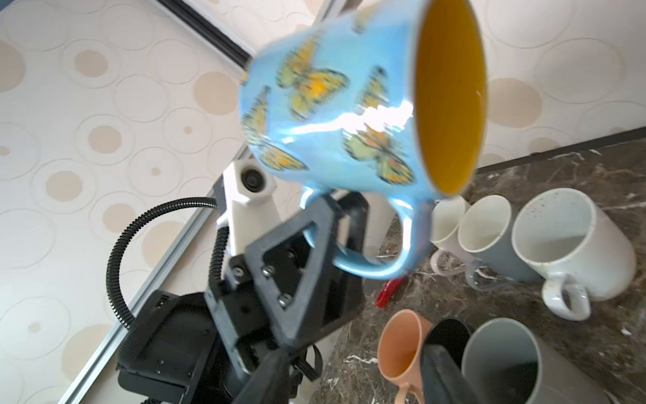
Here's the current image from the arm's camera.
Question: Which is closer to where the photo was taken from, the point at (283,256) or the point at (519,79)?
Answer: the point at (283,256)

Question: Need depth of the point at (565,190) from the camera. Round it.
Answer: 0.32m

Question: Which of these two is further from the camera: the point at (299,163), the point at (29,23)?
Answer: the point at (29,23)

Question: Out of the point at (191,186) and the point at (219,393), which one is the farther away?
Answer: the point at (191,186)

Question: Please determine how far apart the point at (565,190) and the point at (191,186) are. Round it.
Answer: 0.72m

